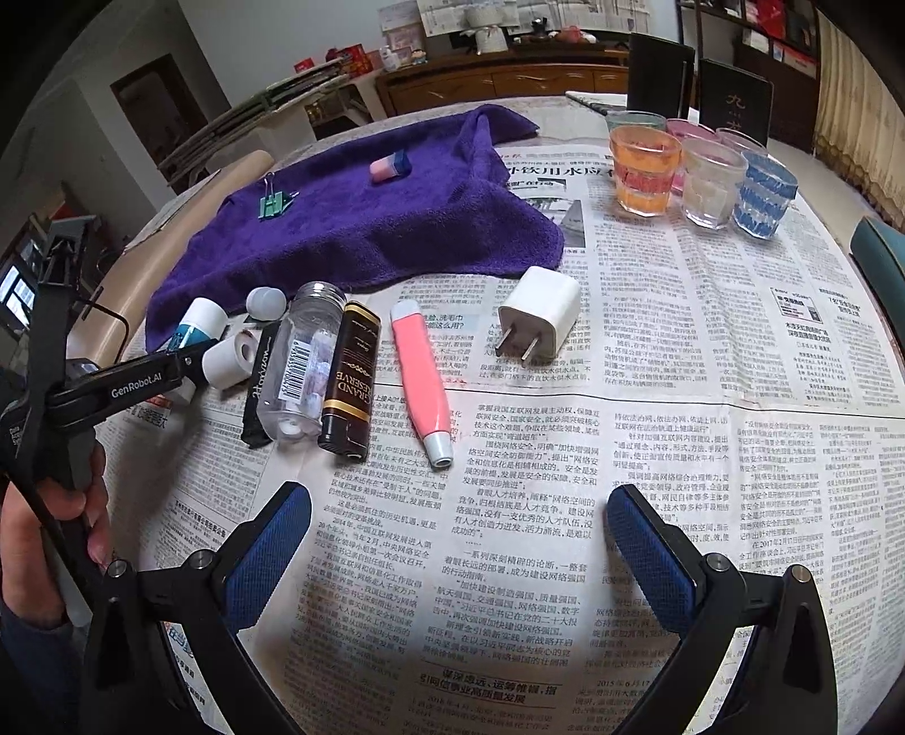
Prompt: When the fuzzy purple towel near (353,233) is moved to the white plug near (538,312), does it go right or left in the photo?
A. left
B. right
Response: B

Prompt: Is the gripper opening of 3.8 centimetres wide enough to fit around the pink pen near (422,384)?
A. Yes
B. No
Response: A

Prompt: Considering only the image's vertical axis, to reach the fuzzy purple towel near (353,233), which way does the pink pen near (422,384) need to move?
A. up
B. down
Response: A

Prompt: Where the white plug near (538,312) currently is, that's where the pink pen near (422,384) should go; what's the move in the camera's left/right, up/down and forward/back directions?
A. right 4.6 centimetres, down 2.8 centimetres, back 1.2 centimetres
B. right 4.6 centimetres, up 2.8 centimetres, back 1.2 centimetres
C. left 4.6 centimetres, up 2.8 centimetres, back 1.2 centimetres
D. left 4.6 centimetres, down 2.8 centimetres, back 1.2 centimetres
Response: B

